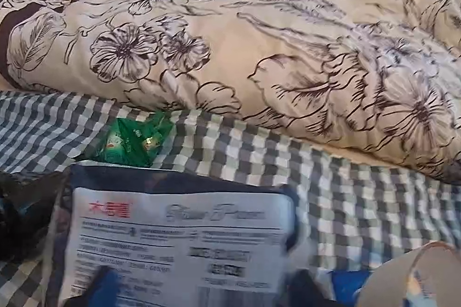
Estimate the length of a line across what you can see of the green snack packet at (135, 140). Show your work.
Real span ≈ 3.9 cm
Endpoints: (110, 126), (157, 153)
Apparent span = √((157 - 110)² + (153 - 126)²) = 54 px
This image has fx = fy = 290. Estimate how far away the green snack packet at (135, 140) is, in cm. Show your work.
Depth = focal length · real span / apparent span = 290 · 3.9 / 54 = 20.9 cm
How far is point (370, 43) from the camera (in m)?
0.209
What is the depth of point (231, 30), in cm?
22.7
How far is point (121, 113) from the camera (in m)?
0.252
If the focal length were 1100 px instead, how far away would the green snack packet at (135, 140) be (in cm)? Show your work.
Depth = focal length · real span / apparent span = 1100 · 3.9 / 54 = 79.4 cm
